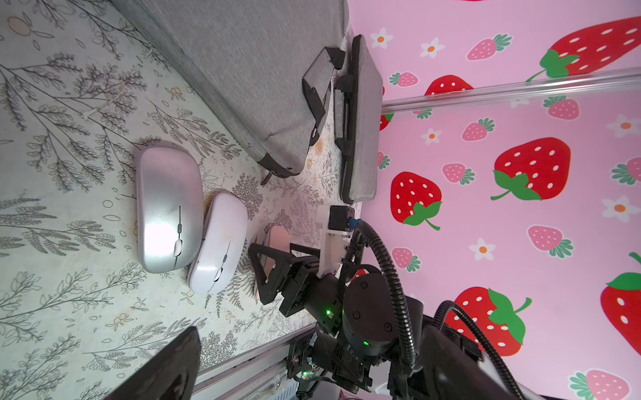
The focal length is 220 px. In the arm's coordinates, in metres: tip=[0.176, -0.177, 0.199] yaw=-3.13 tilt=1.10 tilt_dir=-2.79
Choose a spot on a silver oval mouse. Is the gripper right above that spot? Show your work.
Silver oval mouse: pixel (168, 207)
Spot straight below the gripper: (111, 254)
Error right in the image ≈ 0.036 m
Error up in the image ≈ 0.033 m
Image right, in the arm's axes = (cos(yaw), sin(yaw)) = (cos(-3.13), sin(-3.13)) = (-1.000, -0.012)
Image up, in the arm's axes = (-sin(yaw), cos(yaw)) = (0.012, -1.000)
Move = error right · image right + error up · image up = 0.036 · (-1.000, -0.012) + 0.033 · (0.012, -1.000) = (-0.036, -0.033) m
New position = tip + move = (0.176, -0.177) + (-0.036, -0.033) = (0.140, -0.210) m
Length of the move = √((-0.036)² + (-0.033)²) = 0.049 m
Lined up (within 0.02 m)? 0.049 ≥ 0.02, so no
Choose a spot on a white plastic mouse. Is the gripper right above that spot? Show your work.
White plastic mouse: pixel (217, 243)
Spot straight below the gripper: (111, 254)
Error right in the image ≈ 0.085 m
Error up in the image ≈ -0.013 m (measured in the arm's xy plane; from this camera angle, the point appears above the landing spot)
Image right, in the arm's axes = (cos(yaw), sin(yaw)) = (cos(-3.13), sin(-3.13)) = (-1.000, -0.012)
Image up, in the arm's axes = (-sin(yaw), cos(yaw)) = (0.012, -1.000)
Move = error right · image right + error up · image up = 0.085 · (-1.000, -0.012) + (-0.013) · (0.012, -1.000) = (-0.085, 0.012) m
New position = tip + move = (0.176, -0.177) + (-0.085, 0.012) = (0.091, -0.165) m
Length of the move = √((-0.085)² + 0.012²) = 0.086 m
Lined up (within 0.02 m)? 0.086 ≥ 0.02, so no
